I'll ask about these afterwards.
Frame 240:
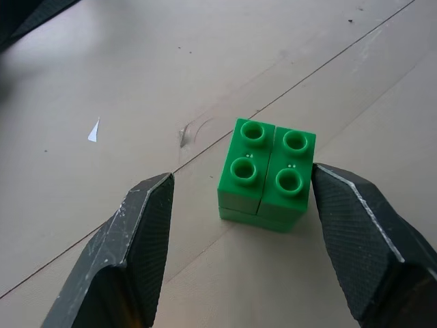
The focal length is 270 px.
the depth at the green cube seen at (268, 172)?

100 mm

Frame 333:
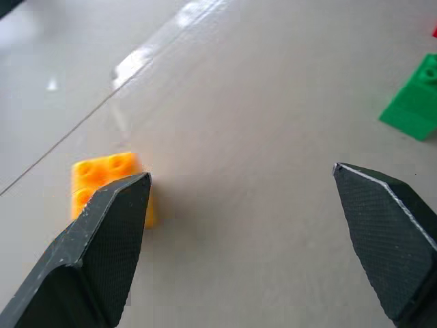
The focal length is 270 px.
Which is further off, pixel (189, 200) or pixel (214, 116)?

Pixel (214, 116)

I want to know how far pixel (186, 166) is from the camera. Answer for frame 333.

176 mm

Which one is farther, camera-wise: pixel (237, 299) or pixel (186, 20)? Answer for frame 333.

Pixel (186, 20)

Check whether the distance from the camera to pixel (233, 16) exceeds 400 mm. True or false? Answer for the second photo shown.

False

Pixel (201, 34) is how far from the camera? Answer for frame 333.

237 mm

